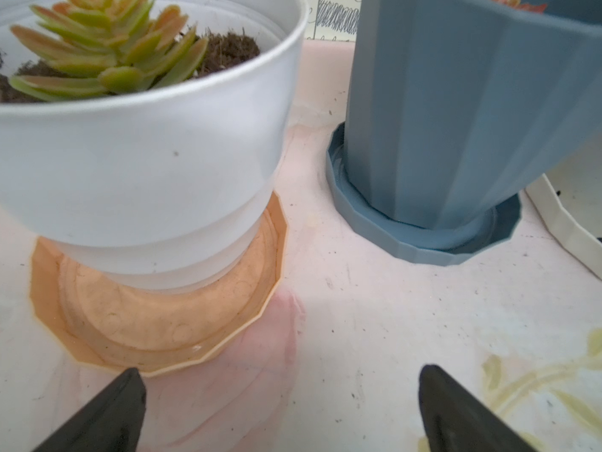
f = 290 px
Operator: If I'm the end effector, what's the offset to the blue pot at x=484, y=86 from my fingertips?
Robot: right: 7.6 cm, up: 8.2 cm, forward: 5.4 cm
Operator: Break down the path from the hand to the succulent at x=118, y=52 into its three gripper-frame parts.
Robot: left: 5.5 cm, up: 9.2 cm, forward: 4.9 cm
Operator: To center the gripper on the small white pot at x=138, y=178, go left or right?
Robot: left
Operator: depth of the small white pot at x=138, y=178
Robot: approximately 7.1 cm
